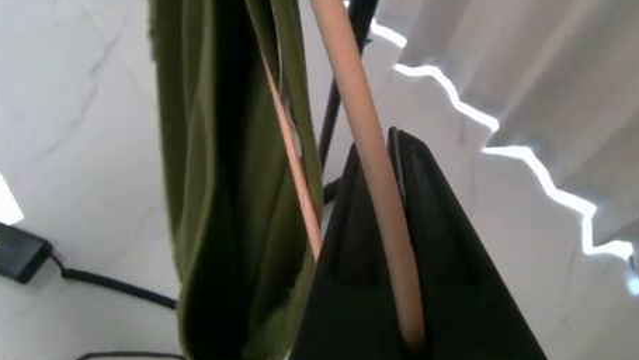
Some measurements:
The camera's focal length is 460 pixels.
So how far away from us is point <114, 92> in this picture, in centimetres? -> 131.8 centimetres.
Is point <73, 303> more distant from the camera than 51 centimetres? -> Yes.
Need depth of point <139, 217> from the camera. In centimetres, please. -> 112.8 centimetres.
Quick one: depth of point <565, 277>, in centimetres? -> 120.2 centimetres.
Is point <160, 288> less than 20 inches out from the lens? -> No.
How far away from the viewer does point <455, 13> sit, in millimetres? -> 1312 millimetres.
